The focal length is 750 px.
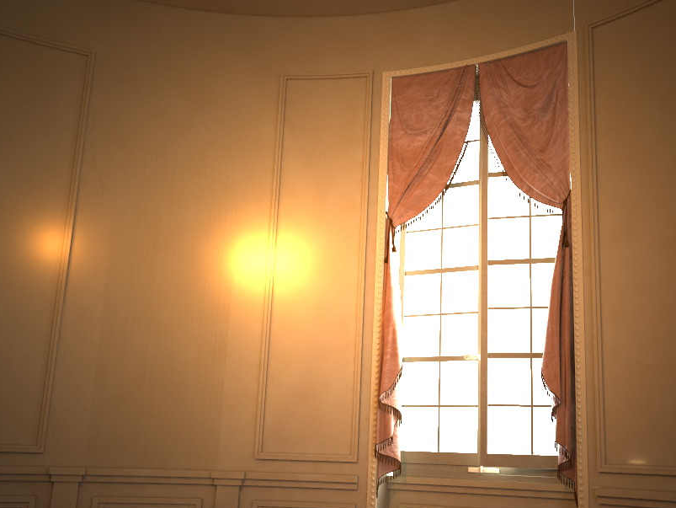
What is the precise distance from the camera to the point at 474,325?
4997mm

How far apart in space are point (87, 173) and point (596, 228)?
3452mm

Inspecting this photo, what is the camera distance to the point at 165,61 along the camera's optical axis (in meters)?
5.69

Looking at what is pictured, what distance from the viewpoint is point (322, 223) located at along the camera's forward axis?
17.6 ft

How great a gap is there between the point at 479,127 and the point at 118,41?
2704 mm

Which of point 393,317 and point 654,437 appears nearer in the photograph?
point 654,437

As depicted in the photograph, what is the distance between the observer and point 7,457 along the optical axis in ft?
15.7

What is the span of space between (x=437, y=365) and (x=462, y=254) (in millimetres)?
787

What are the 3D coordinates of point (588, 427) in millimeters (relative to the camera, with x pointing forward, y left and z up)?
(4189, -1444, -1002)

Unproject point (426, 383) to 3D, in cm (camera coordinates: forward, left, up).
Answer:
(507, -61, -89)

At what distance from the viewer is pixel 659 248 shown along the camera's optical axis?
13.5 ft

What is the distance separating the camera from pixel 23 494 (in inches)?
188

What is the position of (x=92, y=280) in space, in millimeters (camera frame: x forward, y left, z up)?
(5199, 1660, -186)

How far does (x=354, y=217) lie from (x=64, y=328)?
208 centimetres

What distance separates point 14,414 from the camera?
486 centimetres

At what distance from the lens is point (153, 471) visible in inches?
194

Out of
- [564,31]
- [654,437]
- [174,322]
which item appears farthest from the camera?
[174,322]

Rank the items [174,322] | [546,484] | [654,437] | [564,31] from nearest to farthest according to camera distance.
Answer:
1. [654,437]
2. [546,484]
3. [564,31]
4. [174,322]

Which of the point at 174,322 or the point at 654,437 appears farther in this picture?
the point at 174,322

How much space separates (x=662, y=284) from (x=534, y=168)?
1176mm

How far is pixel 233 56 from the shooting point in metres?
5.76

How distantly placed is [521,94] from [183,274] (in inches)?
104

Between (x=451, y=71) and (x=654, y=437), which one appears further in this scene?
(x=451, y=71)
